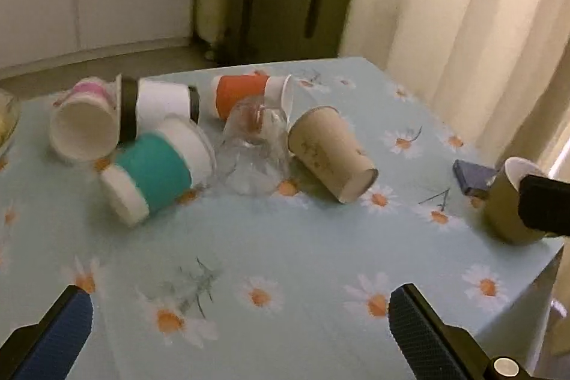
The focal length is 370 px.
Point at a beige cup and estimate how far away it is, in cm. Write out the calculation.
Position in the image: (322, 140)
Edges: (300, 117), (369, 187)
Size in the image = sqrt((369 - 300)**2 + (187 - 117)**2) = 98 px
Real size ~ 10.1 cm
Distance from the camera = focal length * real size / size in the image = 370 * 10.1 / 98 = 38.1 cm
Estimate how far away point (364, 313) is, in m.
0.28
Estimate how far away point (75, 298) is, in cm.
9.7
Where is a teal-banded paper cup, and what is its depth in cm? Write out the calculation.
Position in the image: (172, 159)
Edges: (107, 198), (206, 138)
Size in the image = sqrt((206 - 107)**2 + (198 - 138)**2) = 116 px
Real size ~ 10.1 cm
Distance from the camera = focal length * real size / size in the image = 370 * 10.1 / 116 = 32.2 cm
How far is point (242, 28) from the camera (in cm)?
126.2
